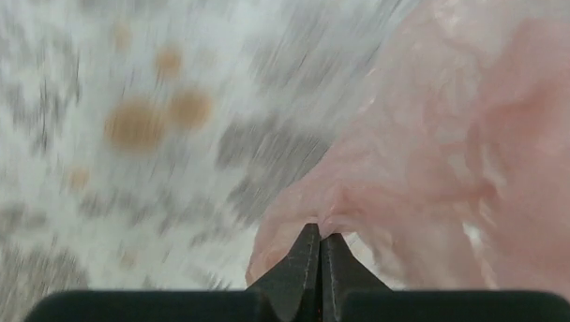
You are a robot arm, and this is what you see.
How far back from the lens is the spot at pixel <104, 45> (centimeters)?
31.1 cm
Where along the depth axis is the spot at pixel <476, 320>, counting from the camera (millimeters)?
31 mm
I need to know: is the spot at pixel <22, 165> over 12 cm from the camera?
Yes
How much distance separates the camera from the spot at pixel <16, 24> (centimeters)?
30.6 cm
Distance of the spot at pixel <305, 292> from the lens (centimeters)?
8.2 cm
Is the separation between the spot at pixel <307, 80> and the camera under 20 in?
Yes
